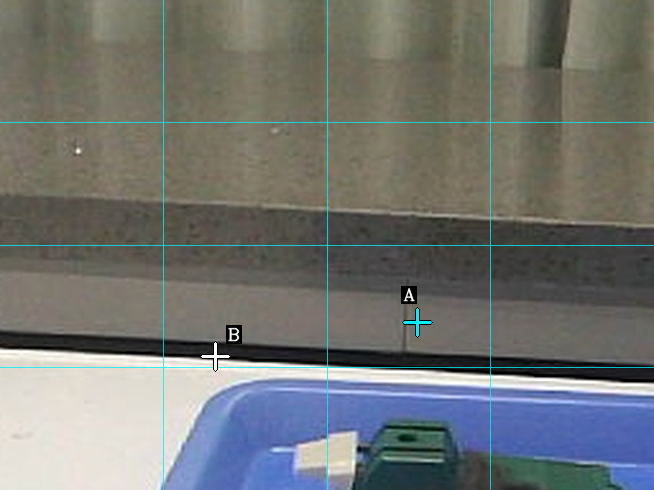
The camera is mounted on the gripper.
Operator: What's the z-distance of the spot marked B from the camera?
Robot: 0.754 metres
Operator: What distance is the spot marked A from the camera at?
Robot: 0.732 metres
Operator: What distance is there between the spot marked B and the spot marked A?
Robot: 0.122 metres
